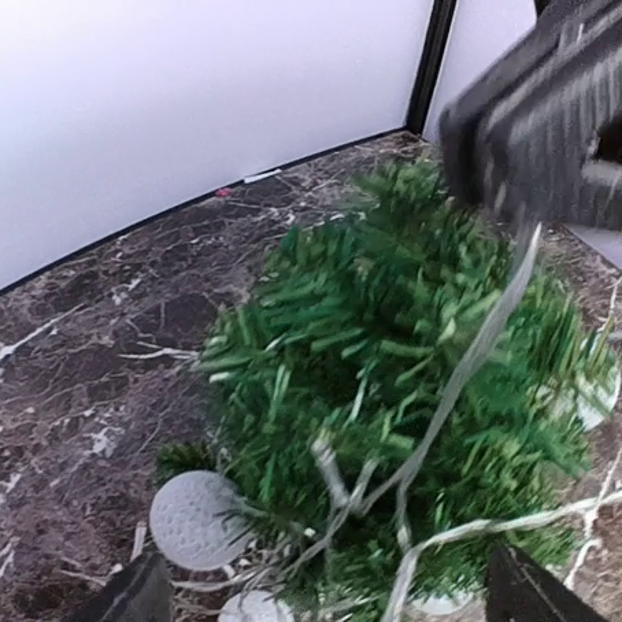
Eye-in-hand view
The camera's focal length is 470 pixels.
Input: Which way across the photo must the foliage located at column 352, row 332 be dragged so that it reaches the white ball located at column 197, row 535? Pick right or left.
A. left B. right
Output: A.
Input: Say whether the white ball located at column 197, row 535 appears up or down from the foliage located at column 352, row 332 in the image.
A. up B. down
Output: B.
